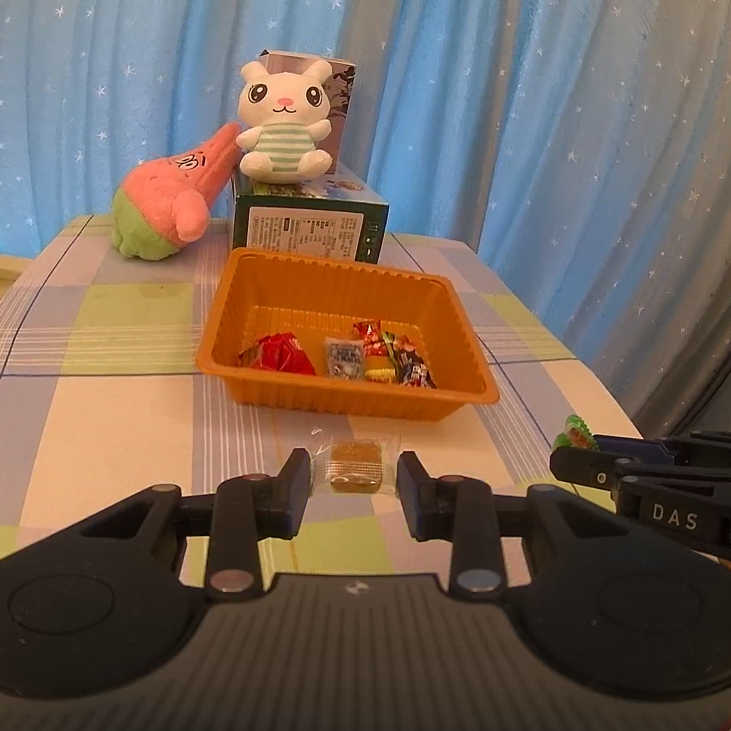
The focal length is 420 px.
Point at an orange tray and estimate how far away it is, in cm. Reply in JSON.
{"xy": [315, 299], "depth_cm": 51.0}
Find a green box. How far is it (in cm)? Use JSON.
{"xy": [331, 215], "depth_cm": 52.8}
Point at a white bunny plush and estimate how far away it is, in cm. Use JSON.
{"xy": [283, 111], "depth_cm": 46.3}
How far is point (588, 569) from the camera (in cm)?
5.7
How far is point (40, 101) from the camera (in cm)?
65.7
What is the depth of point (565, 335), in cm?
111.6
